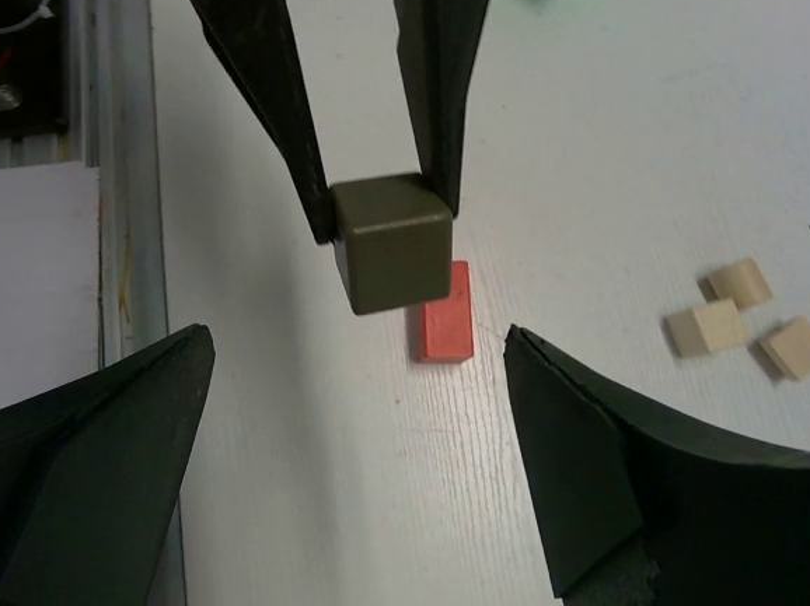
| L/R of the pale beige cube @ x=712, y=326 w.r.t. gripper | right |
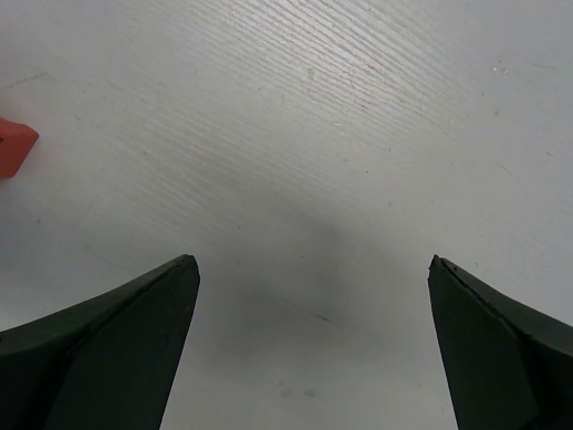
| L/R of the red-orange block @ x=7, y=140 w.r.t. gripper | left |
